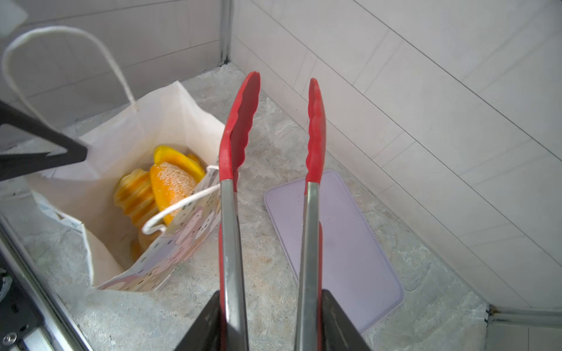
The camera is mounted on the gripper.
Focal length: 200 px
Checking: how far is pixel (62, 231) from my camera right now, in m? That's 0.393 metres.
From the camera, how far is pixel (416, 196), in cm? It's about 57.6 centimetres away.
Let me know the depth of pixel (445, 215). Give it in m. 0.550 metres from the camera.
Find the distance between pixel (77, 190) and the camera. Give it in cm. It's roughly 24.6 centimetres from the lens.
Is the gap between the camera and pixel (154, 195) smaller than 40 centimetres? yes
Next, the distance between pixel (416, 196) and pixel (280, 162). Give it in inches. Straight line: 16.1 inches.
